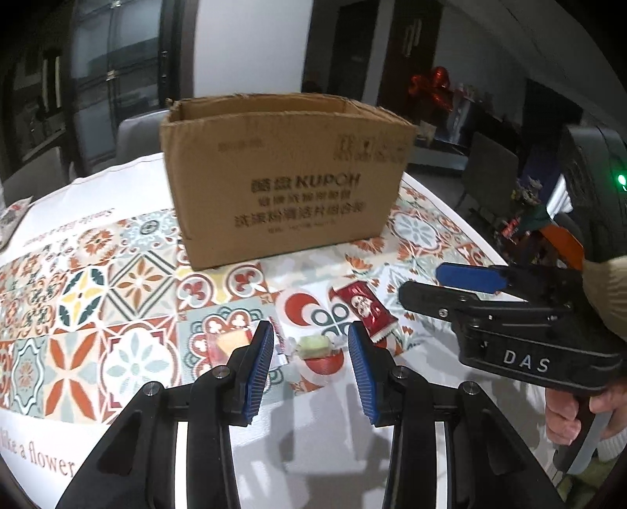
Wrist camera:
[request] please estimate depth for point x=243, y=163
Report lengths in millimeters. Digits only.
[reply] 166
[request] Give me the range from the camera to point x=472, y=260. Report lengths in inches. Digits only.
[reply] 11.8
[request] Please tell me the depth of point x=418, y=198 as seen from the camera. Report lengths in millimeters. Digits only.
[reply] 406
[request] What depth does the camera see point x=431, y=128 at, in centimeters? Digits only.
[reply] 204.3
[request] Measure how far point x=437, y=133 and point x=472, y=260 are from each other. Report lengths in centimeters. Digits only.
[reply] 297.5
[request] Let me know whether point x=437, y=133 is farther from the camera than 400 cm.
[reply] no
